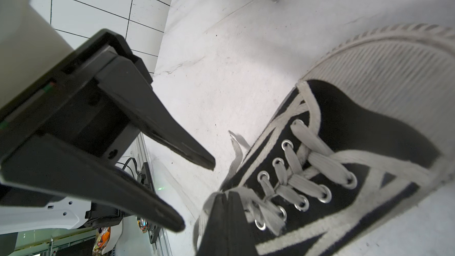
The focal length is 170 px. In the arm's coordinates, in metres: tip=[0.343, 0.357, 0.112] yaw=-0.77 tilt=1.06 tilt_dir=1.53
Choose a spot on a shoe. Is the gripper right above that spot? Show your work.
Shoe: at (371, 133)
Going straight down, the gripper lands at: (267, 193)
Gap right in the picture ≈ 0.058 m
Gap up in the picture ≈ 0.035 m
Picture right, in the arm's axes = (cos(yaw), sin(yaw)) = (cos(-0.77), sin(-0.77)) = (0.718, -0.696)
Picture up, in the arm's axes = (-sin(yaw), cos(yaw)) = (0.696, 0.718)
Move = gap right * picture right + gap up * picture up = 0.058 * (0.718, -0.696) + 0.035 * (0.696, 0.718) = (0.066, -0.015) m
New position = tip + move = (0.343, 0.357) + (0.066, -0.015) = (0.409, 0.342) m
Length of the move = sqrt(0.066^2 + (-0.015)^2) = 0.068 m
Lined up (within 0.02 m)? 0.068 >= 0.02, so no
